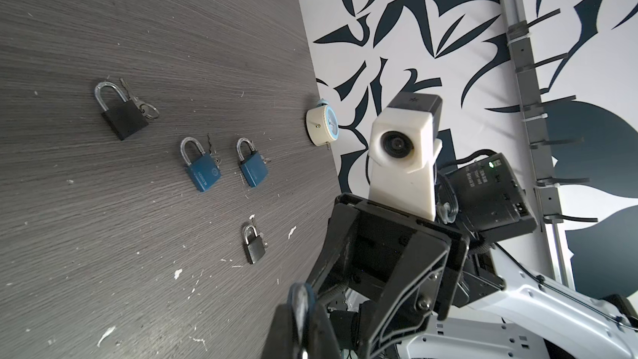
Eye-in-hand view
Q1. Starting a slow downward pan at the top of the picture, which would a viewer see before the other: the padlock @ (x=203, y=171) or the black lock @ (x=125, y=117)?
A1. The black lock.

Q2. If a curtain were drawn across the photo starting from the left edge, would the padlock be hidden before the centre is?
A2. Yes.

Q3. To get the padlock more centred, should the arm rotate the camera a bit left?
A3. Yes.

